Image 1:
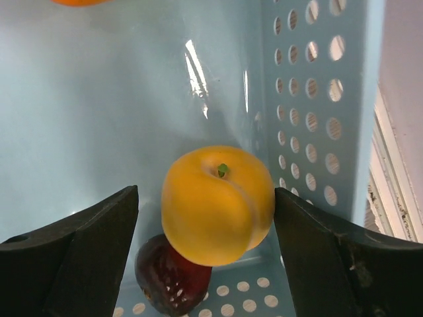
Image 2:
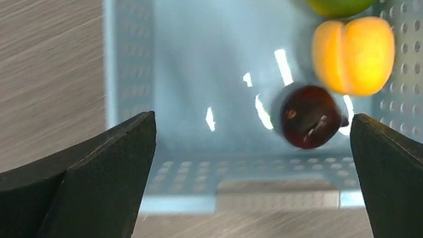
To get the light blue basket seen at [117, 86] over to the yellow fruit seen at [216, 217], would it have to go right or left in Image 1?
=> Right.
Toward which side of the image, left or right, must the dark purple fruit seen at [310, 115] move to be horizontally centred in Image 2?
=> Left.
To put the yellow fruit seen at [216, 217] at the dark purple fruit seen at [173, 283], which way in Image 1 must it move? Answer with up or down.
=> Down.
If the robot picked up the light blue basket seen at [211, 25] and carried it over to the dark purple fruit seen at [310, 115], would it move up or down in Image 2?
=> Down.
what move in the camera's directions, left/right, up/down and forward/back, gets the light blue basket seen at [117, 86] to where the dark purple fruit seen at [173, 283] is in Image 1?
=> Right: 32 millimeters, down: 113 millimeters, back: 1 millimeter.
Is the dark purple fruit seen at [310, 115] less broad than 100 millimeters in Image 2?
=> Yep.
